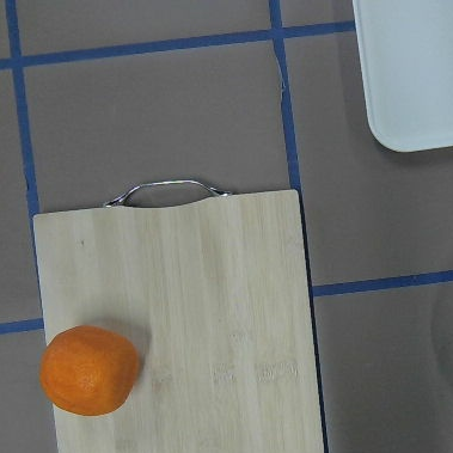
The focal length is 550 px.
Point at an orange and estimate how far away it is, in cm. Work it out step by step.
Location: (91, 363)
Opposite edges: (43, 356), (133, 385)
Span in the image = √((133 - 43)² + (385 - 356)²) = 95 px
Actual span ≈ 7.5 cm
Distance from the camera = focal length × actual span / span in the image = 550 × 7.5 / 95 = 43.4 cm
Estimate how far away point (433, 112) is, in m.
0.51
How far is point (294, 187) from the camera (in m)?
0.51
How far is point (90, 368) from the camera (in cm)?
43.8
